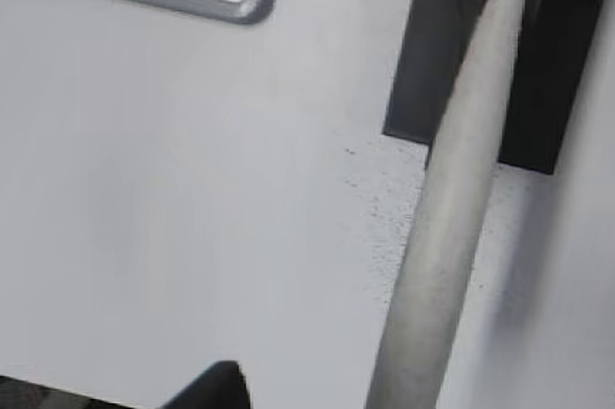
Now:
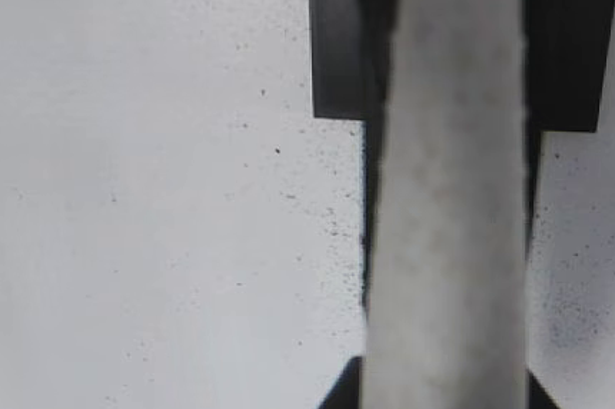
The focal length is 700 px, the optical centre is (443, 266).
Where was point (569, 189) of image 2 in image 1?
[531, 212]
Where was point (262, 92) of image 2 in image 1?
[352, 114]
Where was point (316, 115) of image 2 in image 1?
[383, 132]
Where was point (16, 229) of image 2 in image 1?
[166, 173]
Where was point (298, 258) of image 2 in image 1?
[346, 227]
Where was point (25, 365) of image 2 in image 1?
[134, 272]
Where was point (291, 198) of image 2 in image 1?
[352, 185]
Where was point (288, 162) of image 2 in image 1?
[356, 161]
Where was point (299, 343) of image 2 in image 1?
[331, 290]
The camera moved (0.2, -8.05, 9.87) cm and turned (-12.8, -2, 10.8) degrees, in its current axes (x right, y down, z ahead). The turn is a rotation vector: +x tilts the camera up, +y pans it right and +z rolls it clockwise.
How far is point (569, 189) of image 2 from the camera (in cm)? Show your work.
In image 1: (531, 212)
Lens distortion: small
With the camera's turn undone = (531, 212) rotated by (12.8, 2, -10.8) degrees = (533, 30)
Shift in y = 30 - 189 = -159 px
Pixels from centre = 30 - 266 = -236 px
Depth = (focal length * move down - pixels from centre * move ahead) / shift = (700 * (-8.05) - (-236) * 9.87) / (-159) = (-5635 - (-2329.32)) / (-159) = -3305.68 / (-159) = 20.8 cm
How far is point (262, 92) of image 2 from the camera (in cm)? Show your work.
In image 1: (352, 114)
Lens distortion: small
With the camera's turn undone = (352, 114) rotated by (12.8, 2, -10.8) degrees = (327, -39)
Shift in y = -39 - 92 = -131 px
Pixels from centre = -39 - 266 = -305 px
Depth = (focal length * move down - pixels from centre * move ahead) / shift = (700 * (-8.05) - (-305) * 9.87) / (-131) = (-5635 - (-3010.35)) / (-131) = -2624.65 / (-131) = 20.0 cm
